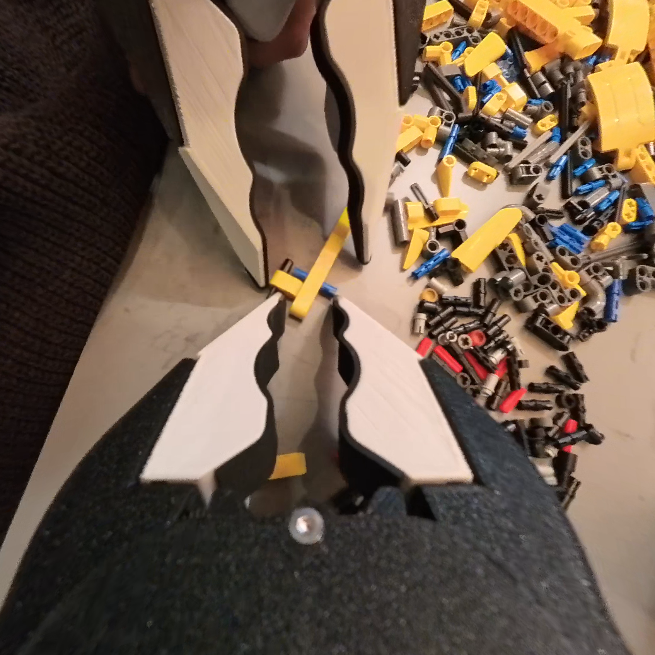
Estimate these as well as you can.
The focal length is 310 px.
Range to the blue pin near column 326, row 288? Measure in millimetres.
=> Looks like 155mm.
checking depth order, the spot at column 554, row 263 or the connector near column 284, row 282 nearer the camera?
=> The closer one is the connector near column 284, row 282.
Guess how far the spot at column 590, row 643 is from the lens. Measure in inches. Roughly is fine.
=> The spot at column 590, row 643 sits about 2in away.
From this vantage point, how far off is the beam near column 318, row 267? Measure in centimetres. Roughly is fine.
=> It's about 15cm away.
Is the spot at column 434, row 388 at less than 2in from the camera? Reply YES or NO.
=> NO
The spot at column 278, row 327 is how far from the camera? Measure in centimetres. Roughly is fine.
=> Around 12cm.
